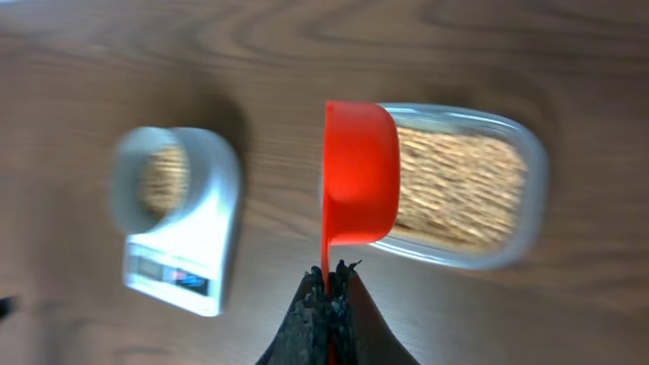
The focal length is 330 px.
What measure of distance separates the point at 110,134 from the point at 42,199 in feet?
0.634

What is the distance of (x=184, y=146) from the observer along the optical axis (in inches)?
14.25

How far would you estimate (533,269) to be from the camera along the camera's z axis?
284 millimetres

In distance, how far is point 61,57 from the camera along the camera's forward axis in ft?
1.953

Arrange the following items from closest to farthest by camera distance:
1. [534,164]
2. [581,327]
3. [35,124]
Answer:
[534,164], [581,327], [35,124]

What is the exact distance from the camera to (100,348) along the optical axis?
0.476 meters

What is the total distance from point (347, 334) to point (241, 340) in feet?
1.224

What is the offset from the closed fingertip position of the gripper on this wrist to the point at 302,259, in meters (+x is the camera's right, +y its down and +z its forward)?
(-0.021, 0.053, 0.273)

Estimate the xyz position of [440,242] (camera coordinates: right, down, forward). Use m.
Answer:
(0.096, 0.050, 0.265)

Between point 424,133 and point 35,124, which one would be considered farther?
point 35,124

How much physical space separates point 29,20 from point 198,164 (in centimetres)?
60.2

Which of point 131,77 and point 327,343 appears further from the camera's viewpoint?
point 131,77

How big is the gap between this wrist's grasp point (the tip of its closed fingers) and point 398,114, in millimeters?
212

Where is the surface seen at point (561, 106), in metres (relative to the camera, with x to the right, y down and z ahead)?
(0.213, -0.065, 0.289)

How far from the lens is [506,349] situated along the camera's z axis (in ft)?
0.935

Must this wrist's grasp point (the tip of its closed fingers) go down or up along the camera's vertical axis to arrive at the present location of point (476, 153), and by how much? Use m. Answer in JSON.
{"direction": "up", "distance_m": 0.057}

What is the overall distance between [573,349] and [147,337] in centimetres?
48.3

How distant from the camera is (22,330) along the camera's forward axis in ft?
1.807

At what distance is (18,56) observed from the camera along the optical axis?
652 mm

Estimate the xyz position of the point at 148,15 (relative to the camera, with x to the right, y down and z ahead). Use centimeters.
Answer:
(-27.3, -26.1, 51.5)

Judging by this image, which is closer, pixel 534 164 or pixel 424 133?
pixel 534 164

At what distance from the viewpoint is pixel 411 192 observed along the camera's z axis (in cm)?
28.1

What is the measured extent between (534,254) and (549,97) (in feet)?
0.462

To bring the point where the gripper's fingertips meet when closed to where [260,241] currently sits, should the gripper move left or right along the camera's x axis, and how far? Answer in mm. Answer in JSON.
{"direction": "left", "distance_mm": 73}

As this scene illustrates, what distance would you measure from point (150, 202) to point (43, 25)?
0.517 m

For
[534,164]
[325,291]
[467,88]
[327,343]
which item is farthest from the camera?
[467,88]

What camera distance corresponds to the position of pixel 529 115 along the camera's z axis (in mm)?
298
